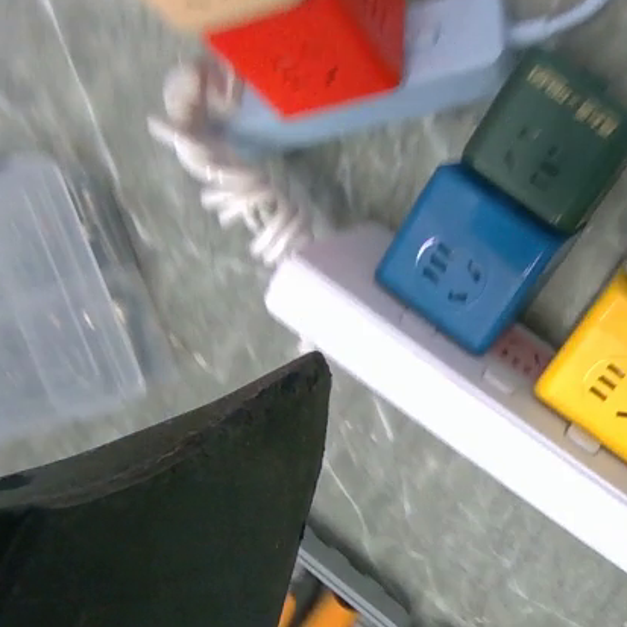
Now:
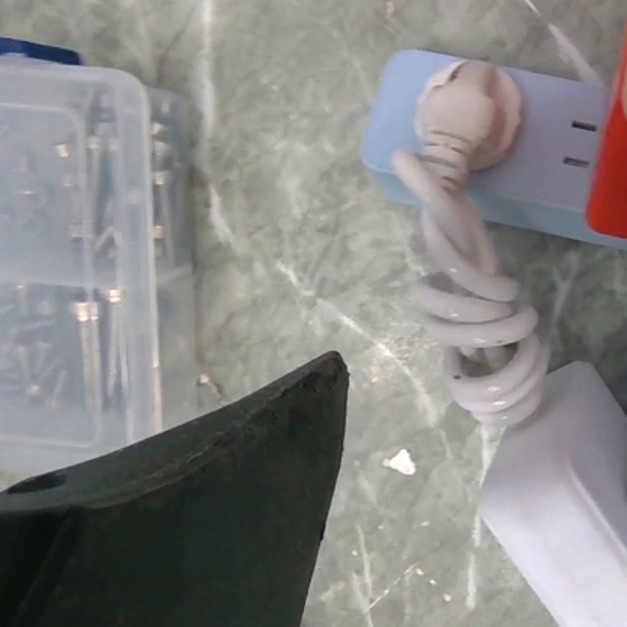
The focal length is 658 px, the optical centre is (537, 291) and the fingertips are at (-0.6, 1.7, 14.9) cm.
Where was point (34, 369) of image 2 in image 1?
[77, 368]
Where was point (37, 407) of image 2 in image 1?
[81, 391]
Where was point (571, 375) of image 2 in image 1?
[355, 230]
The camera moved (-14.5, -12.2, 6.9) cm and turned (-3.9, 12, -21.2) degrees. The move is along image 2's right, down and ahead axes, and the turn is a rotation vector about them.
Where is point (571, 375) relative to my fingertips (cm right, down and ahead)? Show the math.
Same point in image 1: (355, 230)
Lens distortion: small
With the camera's turn undone = (355, 230) rotated by (3.9, -12, 21.2) degrees = (243, 84)
Disparity in x = 243 - 571 = -328 px
Pixels from centre = 243 - 537 = -294 px
Depth = (focal length · move right - pixels from centre · move ahead) / disparity = (658 · (-14.5) - (-294) · 6.9) / (-328) = (-9541 - (-2028.6)) / (-328) = -7512.4 / (-328) = 22.9 cm
Right of the camera = (x - centre x) · depth / focal length = (571 - 537) · 22.9 / 658 = 1.2 cm
Down from the camera = (y - centre y) · depth / focal length = (375 - 291) · 22.9 / 658 = 2.9 cm
From the fingertips = (right, down, depth) - fingertips = (1.2, 2.9, 22.9) - (-0.6, 1.7, 14.9) = (1.8, 1.2, 8.0) cm
Between the fingers? no
